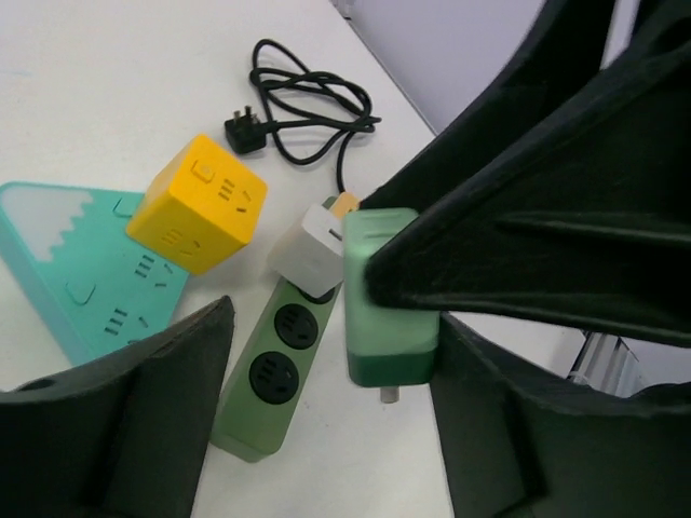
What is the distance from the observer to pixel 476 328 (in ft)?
1.61

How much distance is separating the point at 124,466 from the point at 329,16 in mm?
757

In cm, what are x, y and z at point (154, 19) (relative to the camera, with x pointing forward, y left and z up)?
(45.0, 20.3, 26.0)

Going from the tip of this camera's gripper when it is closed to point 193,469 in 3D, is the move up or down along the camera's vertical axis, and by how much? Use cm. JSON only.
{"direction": "down", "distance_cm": 4.0}

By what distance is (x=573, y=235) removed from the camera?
9.6cm

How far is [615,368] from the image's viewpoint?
2.062 feet

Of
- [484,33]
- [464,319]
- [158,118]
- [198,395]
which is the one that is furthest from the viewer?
[484,33]

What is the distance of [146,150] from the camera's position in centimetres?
36.1

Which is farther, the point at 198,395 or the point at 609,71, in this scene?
the point at 198,395

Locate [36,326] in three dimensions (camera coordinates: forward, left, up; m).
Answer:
(0.252, 0.186, -0.039)

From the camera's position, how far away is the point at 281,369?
0.961 ft

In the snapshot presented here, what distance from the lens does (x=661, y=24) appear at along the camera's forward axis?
81 millimetres

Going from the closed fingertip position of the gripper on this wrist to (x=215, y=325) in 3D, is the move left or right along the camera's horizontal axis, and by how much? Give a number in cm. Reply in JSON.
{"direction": "left", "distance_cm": 3.4}

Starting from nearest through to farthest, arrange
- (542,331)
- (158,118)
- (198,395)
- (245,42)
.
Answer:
1. (198,395)
2. (158,118)
3. (245,42)
4. (542,331)

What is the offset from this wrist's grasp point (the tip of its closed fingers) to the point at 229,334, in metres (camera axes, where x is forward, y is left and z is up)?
(0.001, 0.035, -0.008)

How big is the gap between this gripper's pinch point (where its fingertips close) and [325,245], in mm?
149

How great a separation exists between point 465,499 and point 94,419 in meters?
0.08

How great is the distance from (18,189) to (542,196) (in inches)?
10.69

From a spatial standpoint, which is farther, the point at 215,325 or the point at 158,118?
the point at 158,118

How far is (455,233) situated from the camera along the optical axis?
0.10 m

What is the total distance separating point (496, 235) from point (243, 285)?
27.7 centimetres

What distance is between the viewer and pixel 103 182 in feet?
1.06

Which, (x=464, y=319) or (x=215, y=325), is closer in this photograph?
(x=215, y=325)

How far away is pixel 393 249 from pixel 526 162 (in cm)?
3.5

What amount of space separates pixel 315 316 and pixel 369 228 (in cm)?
22.0

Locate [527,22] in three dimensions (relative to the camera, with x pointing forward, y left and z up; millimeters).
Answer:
(619, -272, 355)

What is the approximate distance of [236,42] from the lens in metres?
0.51
